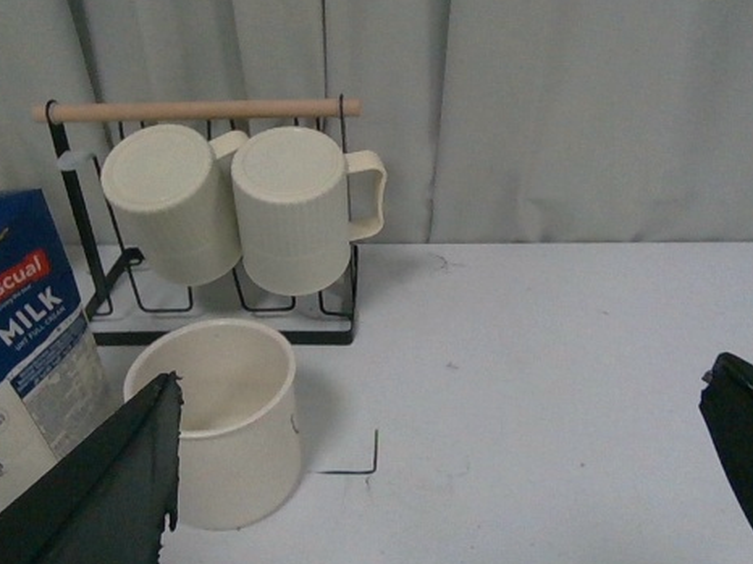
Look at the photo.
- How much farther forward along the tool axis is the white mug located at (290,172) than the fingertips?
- approximately 305 mm
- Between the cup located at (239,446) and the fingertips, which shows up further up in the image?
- the fingertips
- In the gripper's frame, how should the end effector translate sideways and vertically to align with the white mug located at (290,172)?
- left: 57 mm, then down: 106 mm
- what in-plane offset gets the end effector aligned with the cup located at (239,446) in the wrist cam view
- left: 73 mm, then down: 192 mm
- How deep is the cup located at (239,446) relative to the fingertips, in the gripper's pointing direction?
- approximately 156 mm
